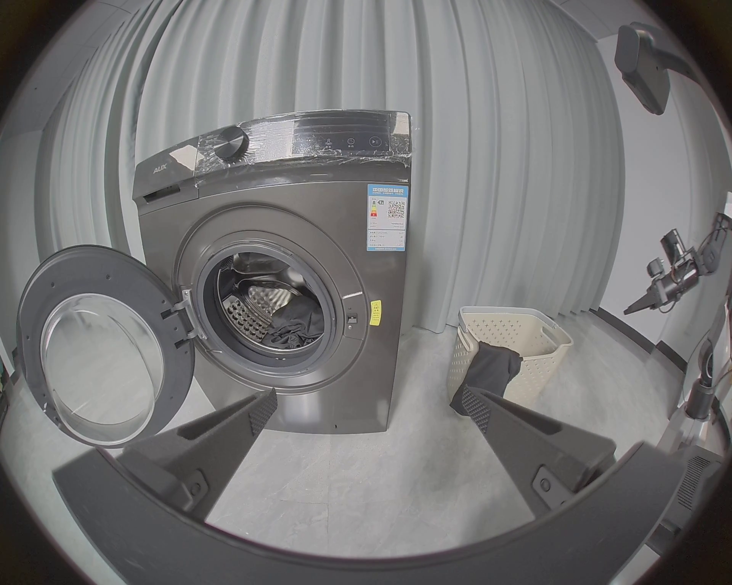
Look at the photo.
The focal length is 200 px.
Input: What is the depth value of the drum at (262, 304)? [metres] Tell me briefly.
Output: The camera is separated from the drum at (262, 304) by 0.685 meters.
Input: What is the depth value of the point at (198, 219)? [metres] Tell me briefly.
Output: The camera is separated from the point at (198, 219) by 0.287 meters.
Input: What is the depth value of the point at (459, 417)? [metres] Tell me briefly.
Output: The camera is separated from the point at (459, 417) by 0.612 meters.
Input: What is the depth value of the point at (248, 234)? [metres] Tell me briefly.
Output: The camera is separated from the point at (248, 234) by 0.317 meters.
Input: What is the depth value of the point at (483, 325)? [metres] Tell me briefly.
Output: The camera is separated from the point at (483, 325) by 0.694 meters.
